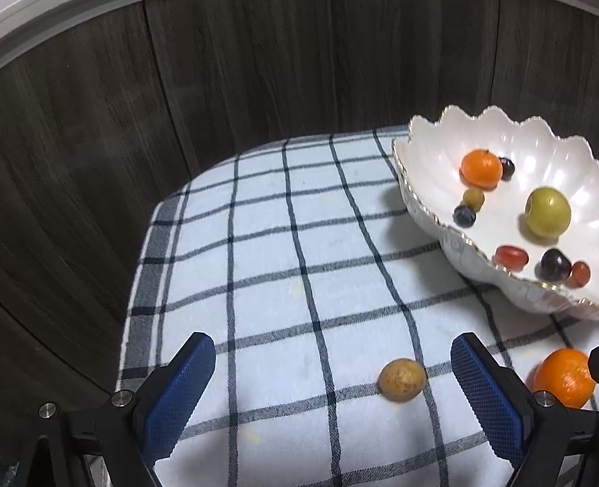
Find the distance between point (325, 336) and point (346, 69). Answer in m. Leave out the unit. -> 0.671
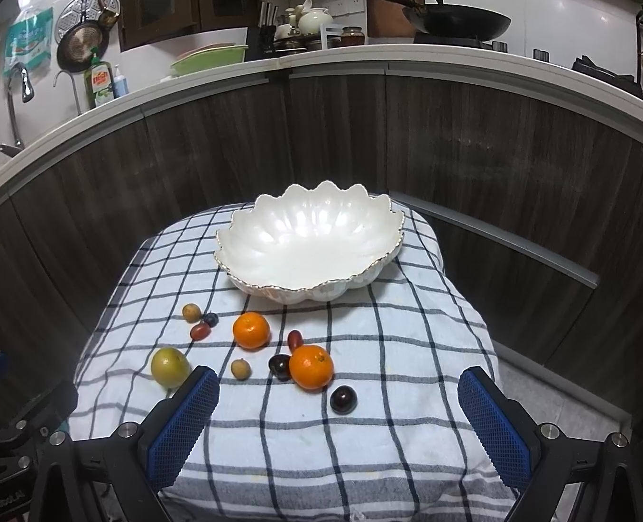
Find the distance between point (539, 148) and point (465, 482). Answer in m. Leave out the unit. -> 0.556
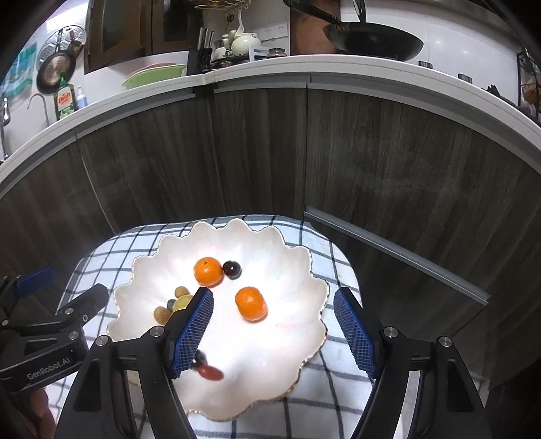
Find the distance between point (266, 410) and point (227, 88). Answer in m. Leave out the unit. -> 0.719
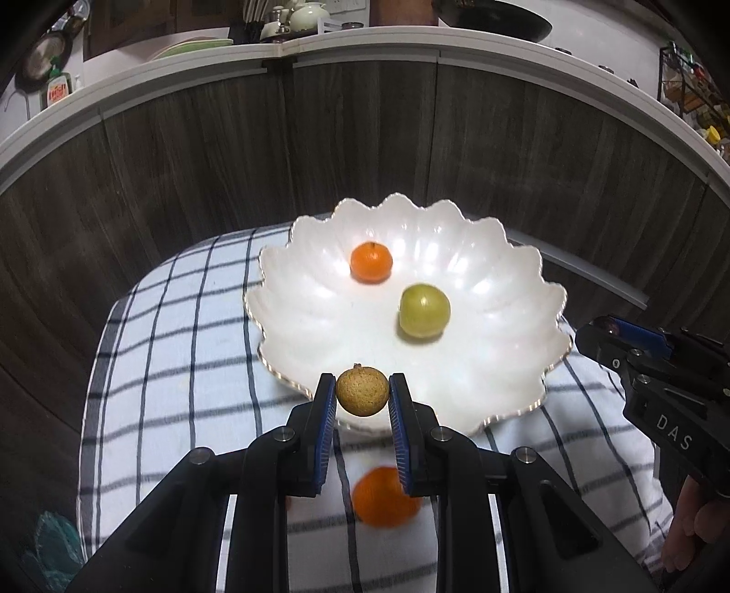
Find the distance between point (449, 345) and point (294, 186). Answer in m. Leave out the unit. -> 0.661
